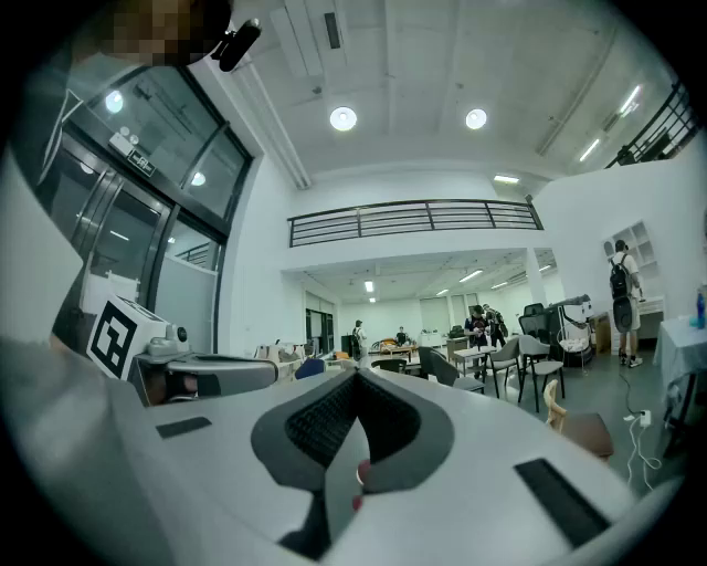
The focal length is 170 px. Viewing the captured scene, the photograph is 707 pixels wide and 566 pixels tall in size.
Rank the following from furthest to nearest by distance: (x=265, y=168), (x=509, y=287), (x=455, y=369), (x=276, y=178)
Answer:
1. (x=509, y=287)
2. (x=276, y=178)
3. (x=265, y=168)
4. (x=455, y=369)

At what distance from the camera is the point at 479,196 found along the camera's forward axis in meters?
3.50

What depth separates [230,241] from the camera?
226.7 centimetres

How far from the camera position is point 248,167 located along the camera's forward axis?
269.5 cm

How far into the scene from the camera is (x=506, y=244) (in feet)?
9.39

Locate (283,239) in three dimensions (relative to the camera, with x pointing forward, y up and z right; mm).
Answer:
(3590, 1037, -1657)

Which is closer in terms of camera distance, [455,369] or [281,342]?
[455,369]

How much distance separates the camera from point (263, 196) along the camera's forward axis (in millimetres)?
2843

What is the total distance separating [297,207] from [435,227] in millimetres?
3458

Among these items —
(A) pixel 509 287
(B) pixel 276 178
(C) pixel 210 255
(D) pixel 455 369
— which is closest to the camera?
(D) pixel 455 369

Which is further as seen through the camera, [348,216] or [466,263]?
[466,263]

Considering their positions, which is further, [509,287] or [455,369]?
[509,287]

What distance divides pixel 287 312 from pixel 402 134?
502.9cm

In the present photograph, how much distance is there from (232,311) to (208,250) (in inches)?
43.25

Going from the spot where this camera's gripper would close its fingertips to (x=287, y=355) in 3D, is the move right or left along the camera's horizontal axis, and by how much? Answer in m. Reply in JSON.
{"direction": "left", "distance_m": 0.968}

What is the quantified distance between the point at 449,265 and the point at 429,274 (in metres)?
0.78

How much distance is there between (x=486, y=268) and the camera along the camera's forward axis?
4658 millimetres

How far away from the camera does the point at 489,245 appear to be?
9.560 feet

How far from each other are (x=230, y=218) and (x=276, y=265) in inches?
50.66

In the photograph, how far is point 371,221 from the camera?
3.56m

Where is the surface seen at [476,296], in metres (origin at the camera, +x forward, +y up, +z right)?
(6.276, -0.532, 5.221)

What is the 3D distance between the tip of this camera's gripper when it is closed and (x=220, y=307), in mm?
2745

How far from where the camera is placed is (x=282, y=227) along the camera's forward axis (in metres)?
3.56

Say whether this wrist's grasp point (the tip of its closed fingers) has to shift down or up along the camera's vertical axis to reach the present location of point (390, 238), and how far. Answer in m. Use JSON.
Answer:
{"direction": "up", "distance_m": 0.974}

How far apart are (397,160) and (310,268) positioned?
3620mm

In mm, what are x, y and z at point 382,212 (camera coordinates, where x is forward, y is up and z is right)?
(3553, 1610, 612)

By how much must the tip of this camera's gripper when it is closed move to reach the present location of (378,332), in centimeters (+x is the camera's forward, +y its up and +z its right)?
(612.9, -178.0, 88.2)
